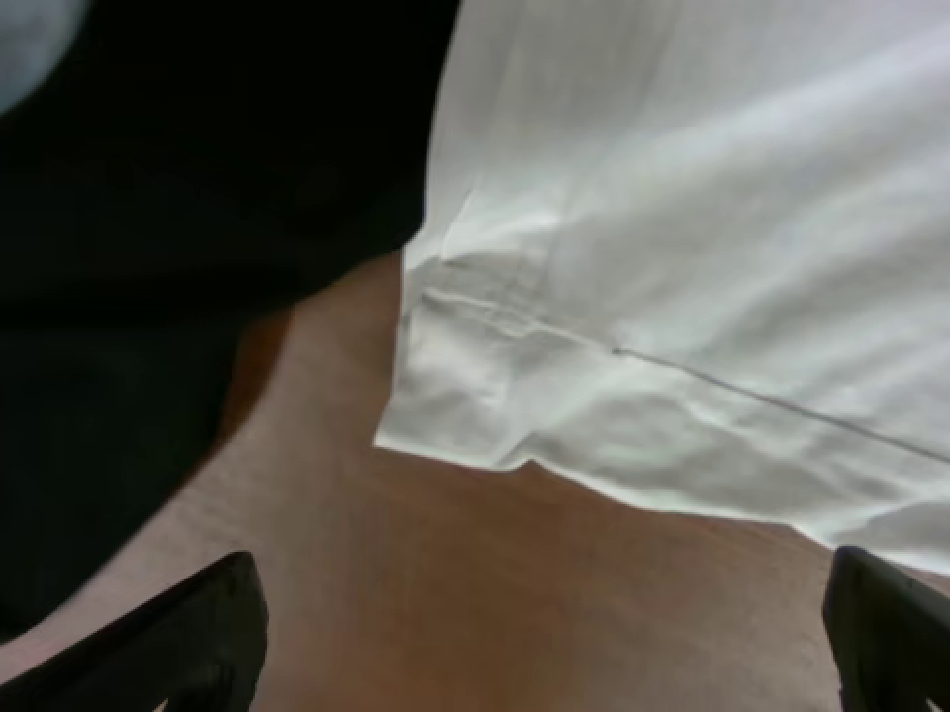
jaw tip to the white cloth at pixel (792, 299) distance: 8.7 centimetres
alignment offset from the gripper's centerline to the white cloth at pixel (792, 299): right: 5.5 centimetres, up: 2.0 centimetres
